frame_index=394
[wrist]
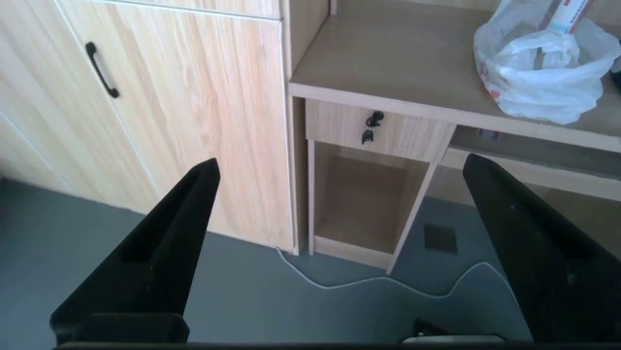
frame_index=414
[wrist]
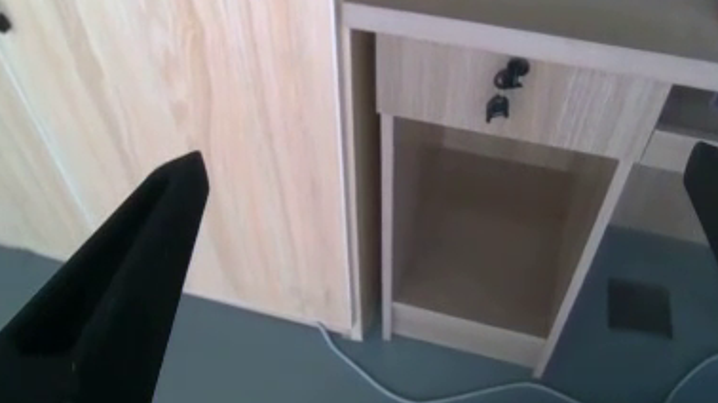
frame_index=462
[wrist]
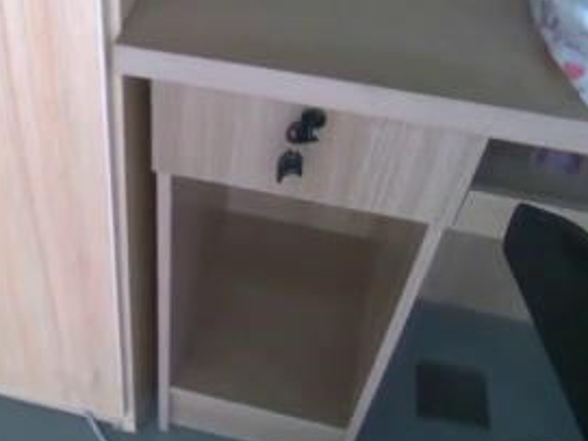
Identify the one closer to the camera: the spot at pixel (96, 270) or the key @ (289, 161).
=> the key @ (289, 161)
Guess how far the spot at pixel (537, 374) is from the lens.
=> approx. 1.150 m
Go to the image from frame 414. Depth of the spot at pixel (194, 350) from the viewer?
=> approx. 1.015 m
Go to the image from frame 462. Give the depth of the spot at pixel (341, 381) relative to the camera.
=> approx. 0.971 m
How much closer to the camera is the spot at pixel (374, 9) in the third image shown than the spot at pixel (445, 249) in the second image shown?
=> 0.366 m
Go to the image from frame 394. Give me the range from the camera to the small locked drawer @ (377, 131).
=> approx. 0.592 m
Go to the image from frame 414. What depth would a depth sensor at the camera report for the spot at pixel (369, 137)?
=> approx. 0.718 m
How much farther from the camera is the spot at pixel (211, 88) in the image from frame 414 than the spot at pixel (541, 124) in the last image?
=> 0.105 m
